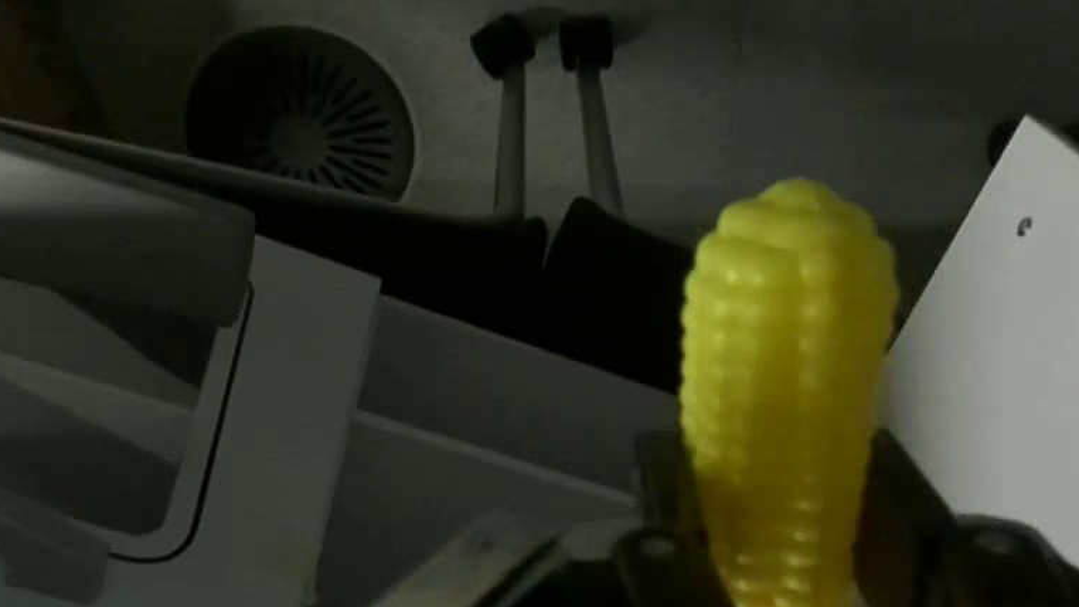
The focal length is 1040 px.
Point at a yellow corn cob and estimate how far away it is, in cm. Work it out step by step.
Location: (796, 340)
Edge pixels: (680, 428), (869, 454)
Span in the image = sqrt((869 - 680)^2 + (454 - 428)^2) = 191 px
Real span ≈ 2.8 cm
Distance from the camera = focal length * real span / span in the image = 1040 * 2.8 / 191 = 15.2 cm
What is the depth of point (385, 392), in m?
0.576
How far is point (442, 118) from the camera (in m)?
1.044
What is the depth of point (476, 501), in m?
0.505
